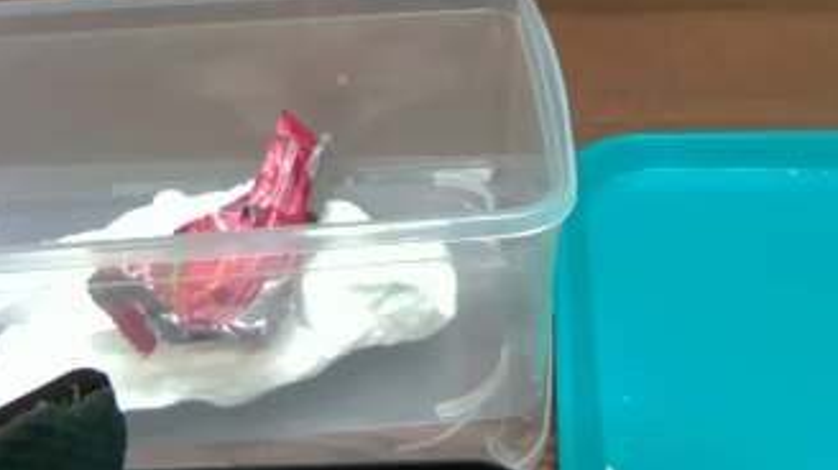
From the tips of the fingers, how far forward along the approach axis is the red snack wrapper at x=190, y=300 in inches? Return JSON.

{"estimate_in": 5.7}

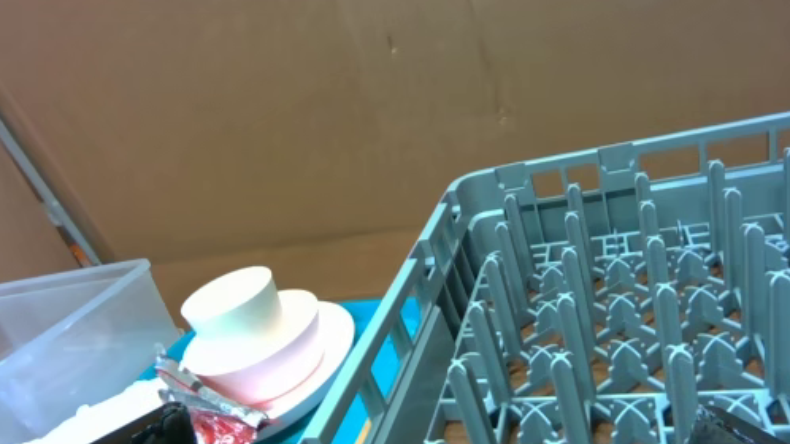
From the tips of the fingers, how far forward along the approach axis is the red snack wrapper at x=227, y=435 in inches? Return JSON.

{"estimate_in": 7.5}

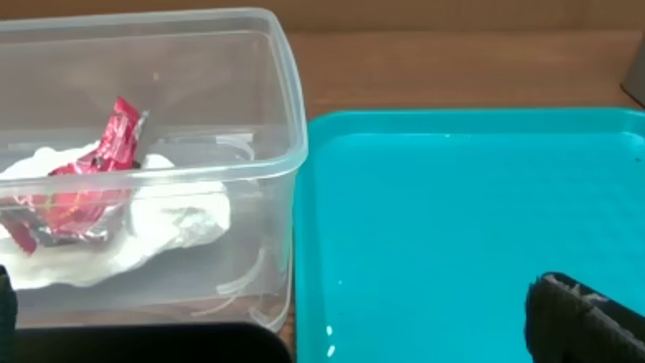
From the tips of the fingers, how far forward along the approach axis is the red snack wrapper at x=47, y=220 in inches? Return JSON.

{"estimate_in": 5.6}

